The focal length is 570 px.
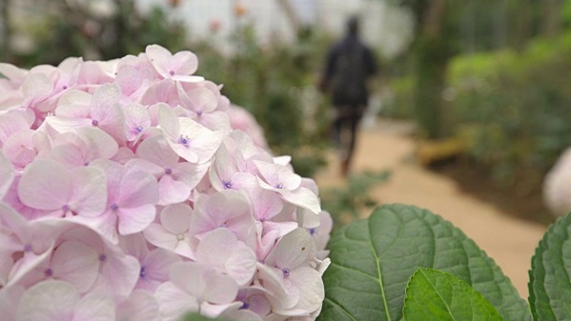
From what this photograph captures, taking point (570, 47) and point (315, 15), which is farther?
point (315, 15)

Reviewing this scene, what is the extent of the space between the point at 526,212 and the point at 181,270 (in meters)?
4.77

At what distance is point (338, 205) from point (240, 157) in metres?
1.62

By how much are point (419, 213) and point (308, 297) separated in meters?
0.24

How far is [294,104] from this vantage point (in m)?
3.38

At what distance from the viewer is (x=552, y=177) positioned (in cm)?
325

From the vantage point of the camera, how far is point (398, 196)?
205 inches

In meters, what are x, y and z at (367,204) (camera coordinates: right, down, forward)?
(0.30, 0.16, 2.12)

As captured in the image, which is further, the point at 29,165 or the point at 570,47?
the point at 570,47

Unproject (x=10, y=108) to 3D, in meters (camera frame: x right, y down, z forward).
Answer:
(-0.27, -0.05, 0.57)

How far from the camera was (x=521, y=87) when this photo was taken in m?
5.64

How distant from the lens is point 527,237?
4.06m

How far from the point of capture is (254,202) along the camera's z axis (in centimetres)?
48

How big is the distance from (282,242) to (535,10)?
17650 mm

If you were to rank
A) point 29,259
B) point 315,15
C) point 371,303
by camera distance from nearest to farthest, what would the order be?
point 29,259 → point 371,303 → point 315,15

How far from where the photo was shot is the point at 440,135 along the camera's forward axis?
803cm

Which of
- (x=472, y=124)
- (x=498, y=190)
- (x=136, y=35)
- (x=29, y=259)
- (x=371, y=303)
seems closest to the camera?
(x=29, y=259)

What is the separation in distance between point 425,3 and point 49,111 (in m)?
8.49

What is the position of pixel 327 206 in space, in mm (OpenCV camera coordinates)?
(150, 164, 2040)

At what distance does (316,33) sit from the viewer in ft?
14.9

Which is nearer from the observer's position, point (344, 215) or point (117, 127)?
point (117, 127)

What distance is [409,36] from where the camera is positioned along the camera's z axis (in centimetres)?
928

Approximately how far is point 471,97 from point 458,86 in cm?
242
